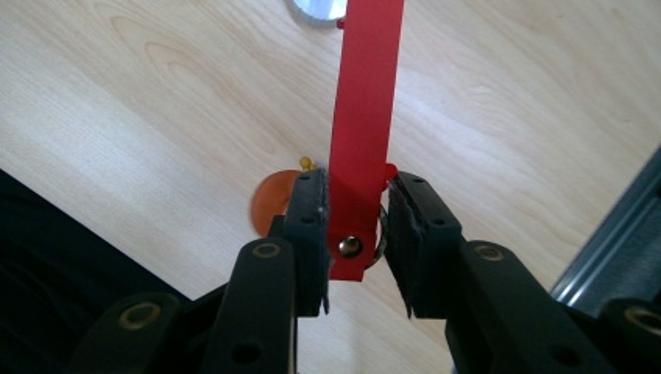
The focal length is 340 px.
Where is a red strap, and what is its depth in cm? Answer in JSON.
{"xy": [373, 21], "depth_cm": 8.3}
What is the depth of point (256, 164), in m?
0.270
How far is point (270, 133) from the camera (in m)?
0.270
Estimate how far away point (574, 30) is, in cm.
29.8
